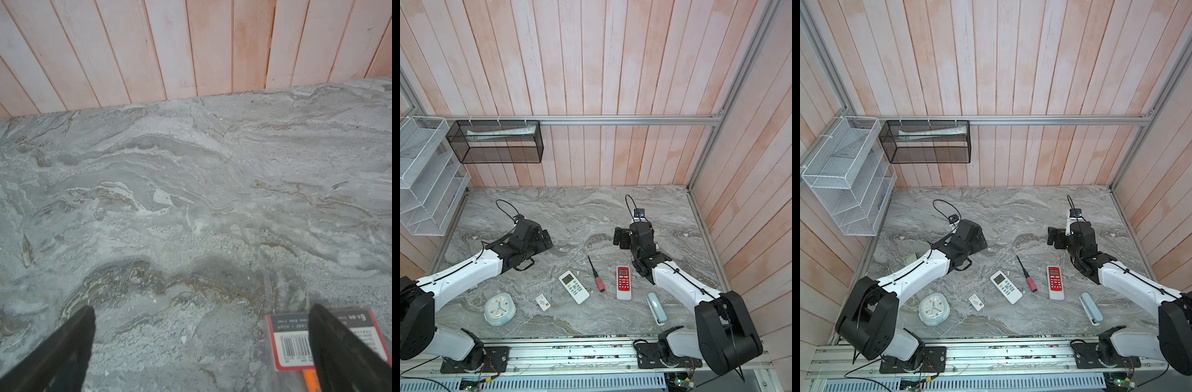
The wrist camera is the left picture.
Input: Across and up/down, how far is the orange pack seen at [289, 339] from where the TCP is pointing, in cm? Roughly is fine.
Output: That's 8 centimeters right and 10 centimeters down.
Input: What is the distance between the camera and the orange pack seen at [289, 339], in cm? Roughly is fine.
Output: About 19 centimeters.
